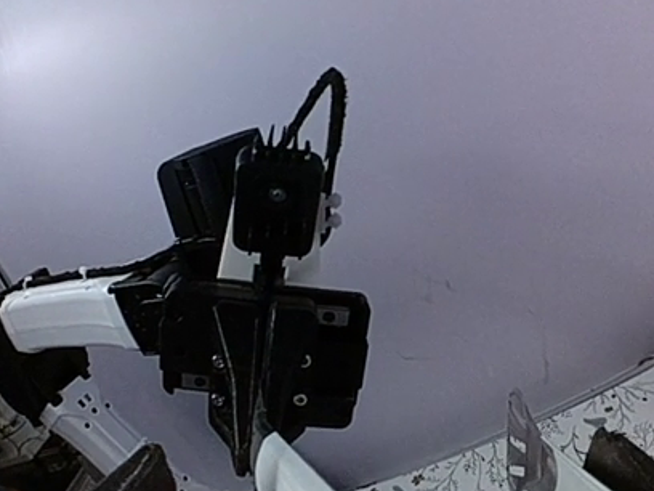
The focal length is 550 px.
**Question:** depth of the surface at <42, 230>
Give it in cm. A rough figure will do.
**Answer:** 68 cm

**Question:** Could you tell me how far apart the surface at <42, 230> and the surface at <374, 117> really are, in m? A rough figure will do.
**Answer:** 0.47 m

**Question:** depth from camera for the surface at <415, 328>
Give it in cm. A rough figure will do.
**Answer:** 69 cm

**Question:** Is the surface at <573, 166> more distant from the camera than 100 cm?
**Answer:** No

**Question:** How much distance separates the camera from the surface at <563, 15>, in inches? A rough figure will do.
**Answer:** 22 in

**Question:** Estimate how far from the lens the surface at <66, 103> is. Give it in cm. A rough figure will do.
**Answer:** 63 cm

